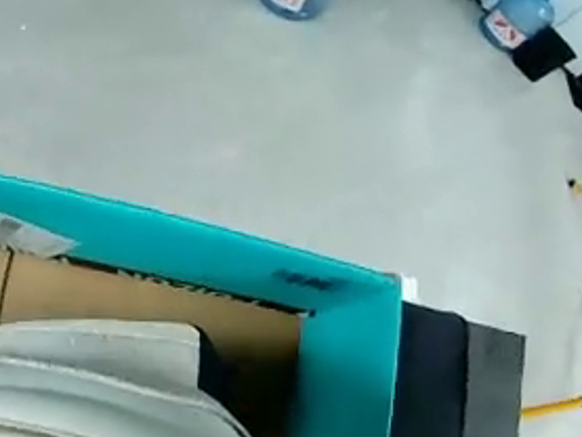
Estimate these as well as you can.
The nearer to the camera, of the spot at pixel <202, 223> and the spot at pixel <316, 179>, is the spot at pixel <202, 223>.
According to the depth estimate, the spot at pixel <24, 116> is 111.9 cm from the camera.
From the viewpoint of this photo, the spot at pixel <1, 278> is 30.0 cm away.
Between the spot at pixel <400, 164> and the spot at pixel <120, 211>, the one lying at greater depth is the spot at pixel <400, 164>.
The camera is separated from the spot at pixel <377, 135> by 152.4 cm.
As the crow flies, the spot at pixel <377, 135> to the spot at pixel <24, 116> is 114.8 cm.
